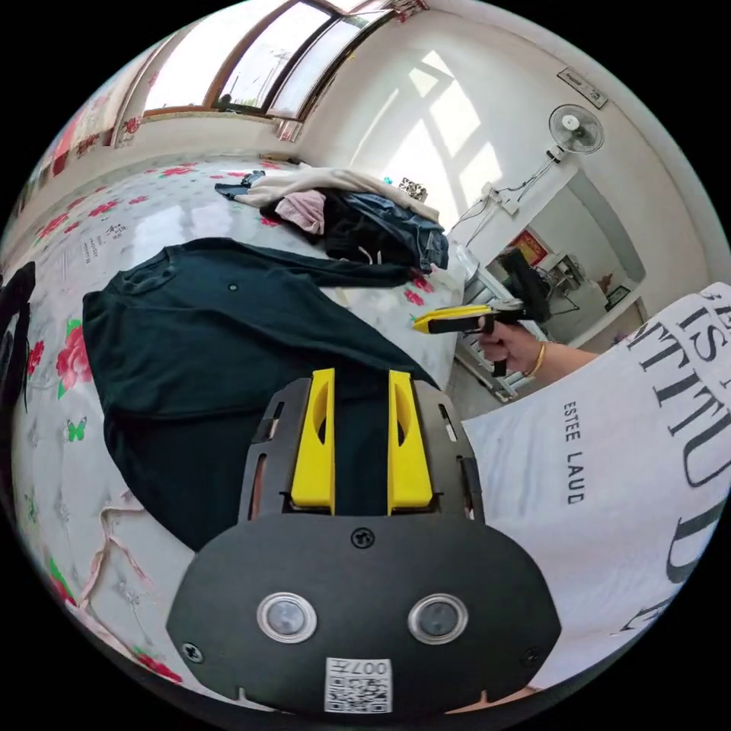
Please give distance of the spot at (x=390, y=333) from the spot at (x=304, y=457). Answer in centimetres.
The distance is about 45.3 cm.

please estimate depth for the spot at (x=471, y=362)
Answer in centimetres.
Looks like 206.9 cm.

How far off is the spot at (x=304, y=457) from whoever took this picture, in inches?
Roughly 2.9 in.

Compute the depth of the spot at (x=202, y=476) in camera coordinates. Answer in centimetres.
19.1 cm.

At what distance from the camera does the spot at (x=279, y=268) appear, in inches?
The camera is 16.7 in from the spot at (x=279, y=268).

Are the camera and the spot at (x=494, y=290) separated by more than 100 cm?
Yes

